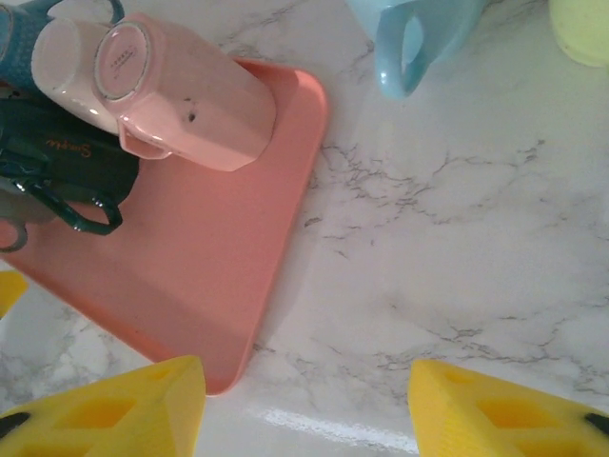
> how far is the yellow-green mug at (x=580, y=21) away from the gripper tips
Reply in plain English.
From the fingertips, the distance to the yellow-green mug at (x=580, y=21) comes to 21.2cm.
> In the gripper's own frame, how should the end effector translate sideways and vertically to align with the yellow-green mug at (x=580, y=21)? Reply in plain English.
The in-plane displacement from the gripper axis to the yellow-green mug at (x=580, y=21) amounts to 13.3cm right and 8.9cm up.
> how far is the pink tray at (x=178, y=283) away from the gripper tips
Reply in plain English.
From the fingertips, the distance to the pink tray at (x=178, y=283) comes to 26.3cm.
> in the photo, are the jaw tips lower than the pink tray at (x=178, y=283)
Yes.
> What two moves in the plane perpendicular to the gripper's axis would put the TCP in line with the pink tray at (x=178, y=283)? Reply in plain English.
The in-plane displacement from the gripper axis to the pink tray at (x=178, y=283) amounts to 11.4cm left and 10.8cm down.
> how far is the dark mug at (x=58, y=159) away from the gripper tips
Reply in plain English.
From the fingertips, the distance to the dark mug at (x=58, y=159) comes to 30.3cm.
